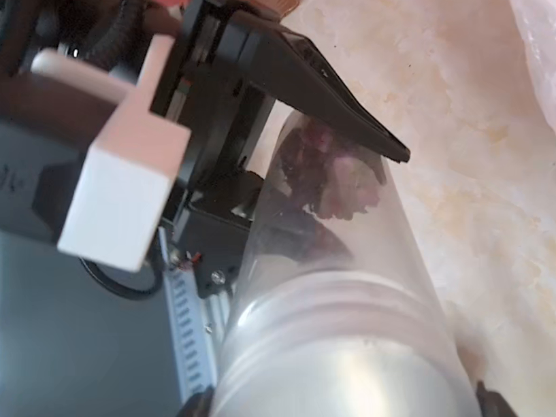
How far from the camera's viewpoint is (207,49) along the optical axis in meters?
0.176

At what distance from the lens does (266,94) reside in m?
0.172

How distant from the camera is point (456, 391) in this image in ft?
0.273

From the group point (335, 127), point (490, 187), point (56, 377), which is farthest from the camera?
point (56, 377)

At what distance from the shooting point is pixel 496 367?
0.340 m

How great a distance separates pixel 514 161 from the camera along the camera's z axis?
359mm

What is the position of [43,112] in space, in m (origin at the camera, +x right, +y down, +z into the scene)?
(-0.059, -0.024, 0.124)

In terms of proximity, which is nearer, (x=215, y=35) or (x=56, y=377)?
(x=215, y=35)

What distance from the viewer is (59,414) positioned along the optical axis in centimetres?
64.3

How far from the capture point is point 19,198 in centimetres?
12.6

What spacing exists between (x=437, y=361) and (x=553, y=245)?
0.309m

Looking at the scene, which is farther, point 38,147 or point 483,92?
point 483,92

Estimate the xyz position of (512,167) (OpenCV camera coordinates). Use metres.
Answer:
(0.199, -0.033, 0.360)

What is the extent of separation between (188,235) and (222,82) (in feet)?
0.193

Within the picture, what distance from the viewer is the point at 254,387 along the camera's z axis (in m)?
0.087

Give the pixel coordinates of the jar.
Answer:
(321,305)

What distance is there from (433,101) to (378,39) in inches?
3.99

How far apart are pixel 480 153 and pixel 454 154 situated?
0.075ft
